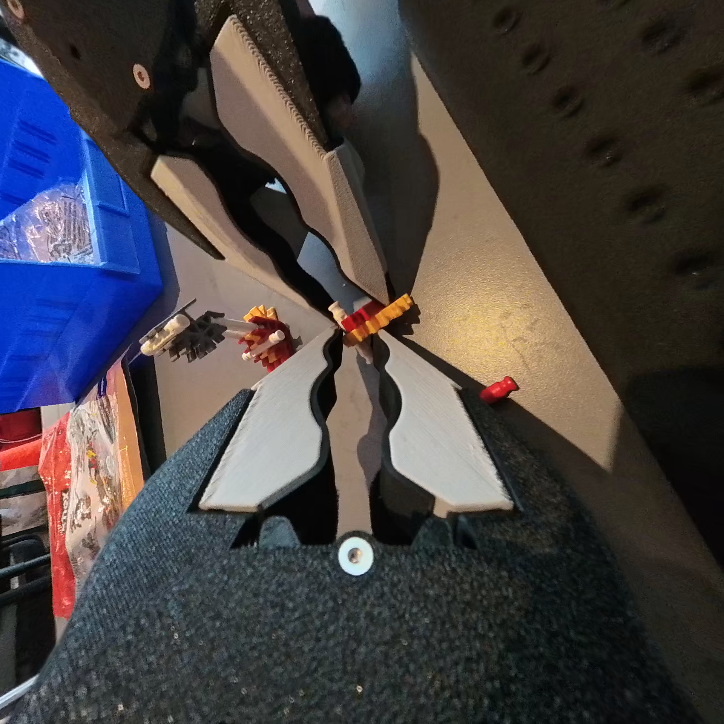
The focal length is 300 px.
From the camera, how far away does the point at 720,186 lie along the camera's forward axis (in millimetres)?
78

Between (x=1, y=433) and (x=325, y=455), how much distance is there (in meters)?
4.57

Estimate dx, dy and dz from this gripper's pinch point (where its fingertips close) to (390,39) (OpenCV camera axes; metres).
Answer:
(0.015, -0.152, 0.006)

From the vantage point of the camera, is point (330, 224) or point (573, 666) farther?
point (330, 224)

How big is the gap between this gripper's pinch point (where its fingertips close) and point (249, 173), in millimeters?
87

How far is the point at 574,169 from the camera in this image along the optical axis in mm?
96

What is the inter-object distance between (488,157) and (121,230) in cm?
28.1

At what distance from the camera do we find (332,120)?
0.329ft

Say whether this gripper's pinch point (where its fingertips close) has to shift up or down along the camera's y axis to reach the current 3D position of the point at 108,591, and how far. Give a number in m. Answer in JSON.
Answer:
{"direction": "down", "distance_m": 0.054}

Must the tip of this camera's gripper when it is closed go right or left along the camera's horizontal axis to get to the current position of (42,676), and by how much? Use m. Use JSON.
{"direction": "left", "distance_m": 0.045}

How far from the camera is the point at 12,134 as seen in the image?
0.29 metres

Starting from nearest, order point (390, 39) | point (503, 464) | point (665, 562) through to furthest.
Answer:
1. point (503, 464)
2. point (665, 562)
3. point (390, 39)

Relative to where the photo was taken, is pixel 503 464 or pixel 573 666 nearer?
pixel 573 666

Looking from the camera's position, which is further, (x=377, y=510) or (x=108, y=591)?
(x=377, y=510)

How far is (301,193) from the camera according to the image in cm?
11.0

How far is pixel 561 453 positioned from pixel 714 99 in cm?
10.9

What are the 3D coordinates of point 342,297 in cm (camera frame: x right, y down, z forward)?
(-1.1, -3.6, 16.9)

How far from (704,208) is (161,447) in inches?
13.79

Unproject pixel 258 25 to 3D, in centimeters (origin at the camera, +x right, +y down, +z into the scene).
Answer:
(-2.8, -9.3, 8.4)

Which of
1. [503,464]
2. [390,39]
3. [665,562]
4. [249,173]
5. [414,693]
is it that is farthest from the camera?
[390,39]

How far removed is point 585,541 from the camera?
0.187 ft

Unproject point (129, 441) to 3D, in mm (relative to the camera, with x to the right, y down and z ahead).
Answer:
(-197, 68, 258)

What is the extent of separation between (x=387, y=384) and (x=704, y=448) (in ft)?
0.28

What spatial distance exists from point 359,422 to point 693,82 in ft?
0.53

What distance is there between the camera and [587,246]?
94 millimetres

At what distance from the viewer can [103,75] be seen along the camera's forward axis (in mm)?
100

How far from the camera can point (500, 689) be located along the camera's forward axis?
0.04 metres
